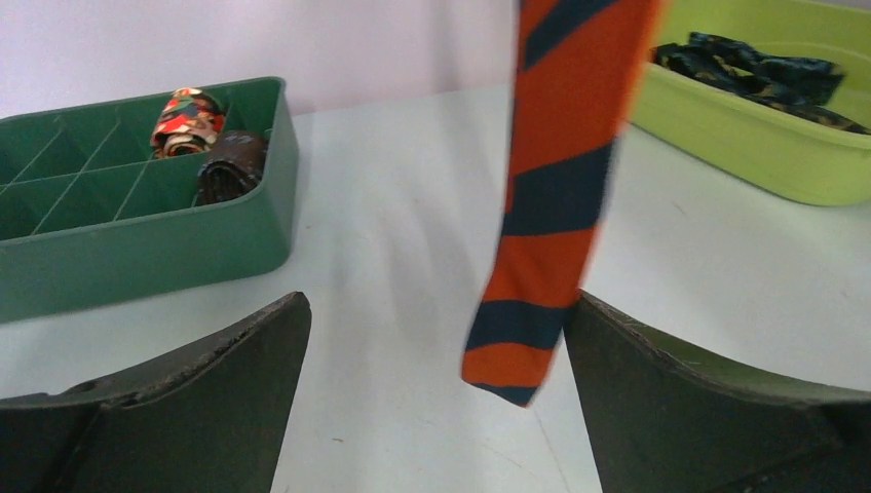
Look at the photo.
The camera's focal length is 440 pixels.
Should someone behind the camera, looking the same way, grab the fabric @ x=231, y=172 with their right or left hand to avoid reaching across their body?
left
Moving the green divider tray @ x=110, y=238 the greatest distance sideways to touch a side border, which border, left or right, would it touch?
right
